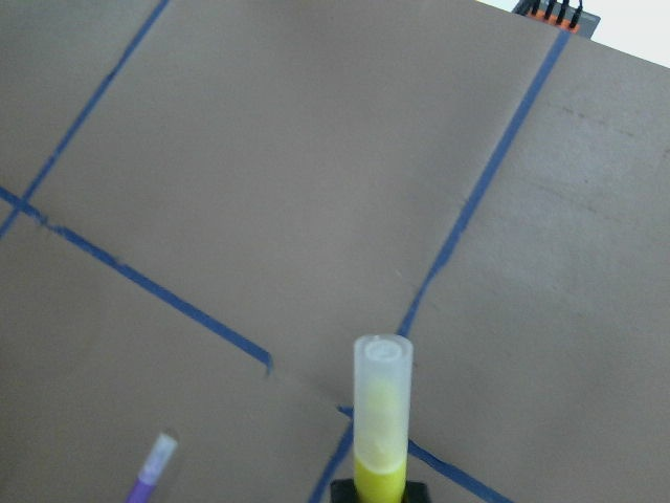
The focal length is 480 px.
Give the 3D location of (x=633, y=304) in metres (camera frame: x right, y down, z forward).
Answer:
(0.237, 0.043, 0.385)

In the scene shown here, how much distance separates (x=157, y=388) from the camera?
41.9 centimetres

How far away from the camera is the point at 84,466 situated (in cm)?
40.8

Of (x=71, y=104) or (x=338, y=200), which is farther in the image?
(x=71, y=104)

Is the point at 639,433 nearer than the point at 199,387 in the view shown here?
Yes

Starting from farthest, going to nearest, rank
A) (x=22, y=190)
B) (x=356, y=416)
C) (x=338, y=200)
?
(x=22, y=190)
(x=338, y=200)
(x=356, y=416)

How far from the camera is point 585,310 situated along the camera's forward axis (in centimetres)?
38.8

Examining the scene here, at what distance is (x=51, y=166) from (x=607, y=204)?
0.535 m

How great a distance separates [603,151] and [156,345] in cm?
42.9

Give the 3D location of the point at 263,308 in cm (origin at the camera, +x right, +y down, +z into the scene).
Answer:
(-6.4, 5.2, 42.6)

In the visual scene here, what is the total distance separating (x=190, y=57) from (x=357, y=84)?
0.610 feet

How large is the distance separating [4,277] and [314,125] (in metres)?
0.337

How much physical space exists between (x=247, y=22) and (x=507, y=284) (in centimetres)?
37.9

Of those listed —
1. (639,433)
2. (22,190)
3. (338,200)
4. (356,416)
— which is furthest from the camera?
(22,190)

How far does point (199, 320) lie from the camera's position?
1.417 ft

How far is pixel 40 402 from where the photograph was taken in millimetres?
429

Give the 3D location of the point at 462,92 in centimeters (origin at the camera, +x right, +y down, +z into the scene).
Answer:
(11.9, -14.9, 45.9)

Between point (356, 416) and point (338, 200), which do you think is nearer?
point (356, 416)

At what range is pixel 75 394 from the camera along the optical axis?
1.401 ft

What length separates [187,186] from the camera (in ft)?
1.550

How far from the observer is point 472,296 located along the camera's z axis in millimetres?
404

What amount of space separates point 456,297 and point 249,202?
20.8 centimetres

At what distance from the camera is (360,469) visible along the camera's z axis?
15.3 cm
